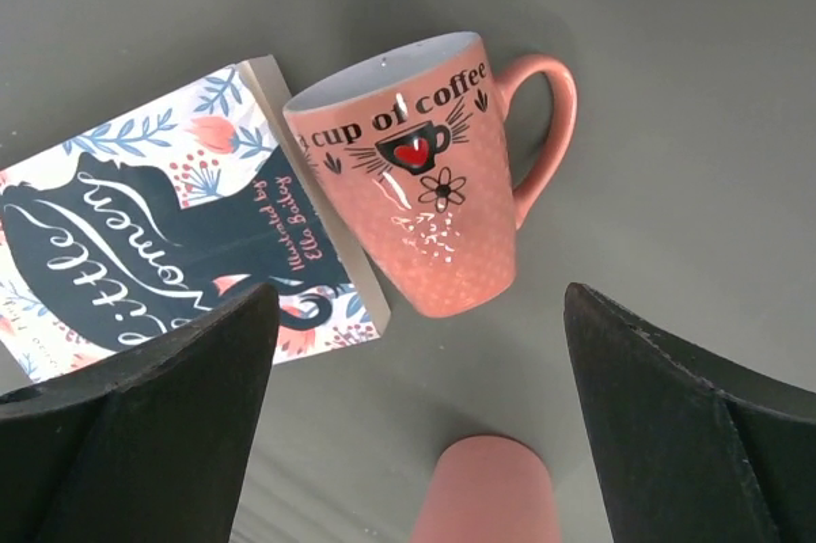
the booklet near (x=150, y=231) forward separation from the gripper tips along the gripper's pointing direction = 65 mm
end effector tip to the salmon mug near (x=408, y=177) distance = 35 mm
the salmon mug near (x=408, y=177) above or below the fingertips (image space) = above
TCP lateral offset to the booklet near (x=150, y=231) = 120 mm left
